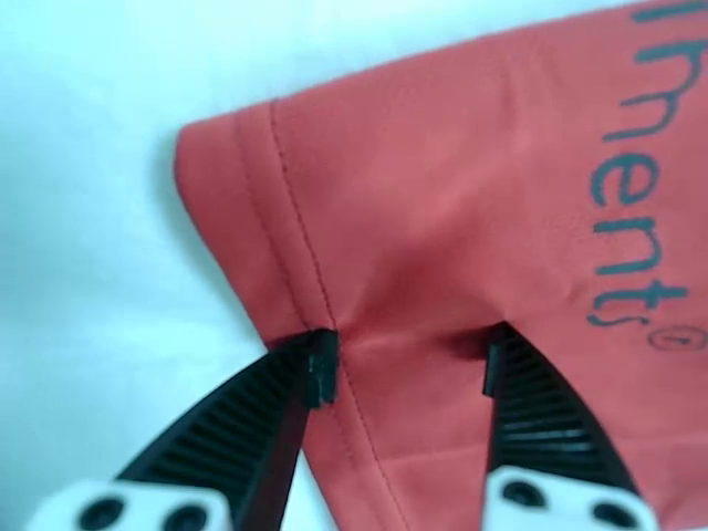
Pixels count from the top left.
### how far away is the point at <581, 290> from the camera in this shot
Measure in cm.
11.2 cm.

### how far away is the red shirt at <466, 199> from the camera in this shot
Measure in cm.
10.2 cm.

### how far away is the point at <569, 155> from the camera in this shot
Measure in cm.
9.8 cm.

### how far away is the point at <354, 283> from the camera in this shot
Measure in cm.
11.3 cm.

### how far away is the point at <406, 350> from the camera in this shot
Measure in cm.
12.8 cm.

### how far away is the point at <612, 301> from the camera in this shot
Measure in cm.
11.4 cm.

